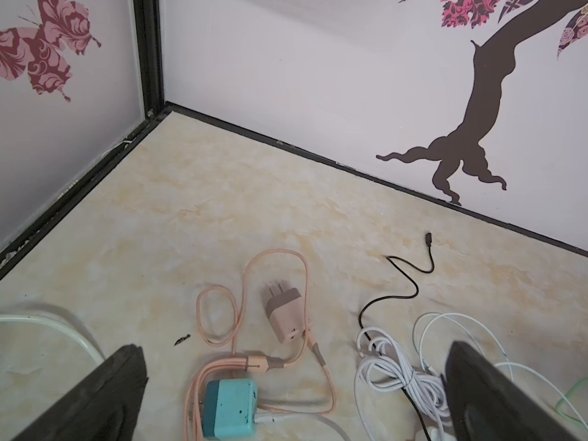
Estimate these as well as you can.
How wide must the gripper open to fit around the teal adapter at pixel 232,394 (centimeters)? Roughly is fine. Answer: about 5 cm
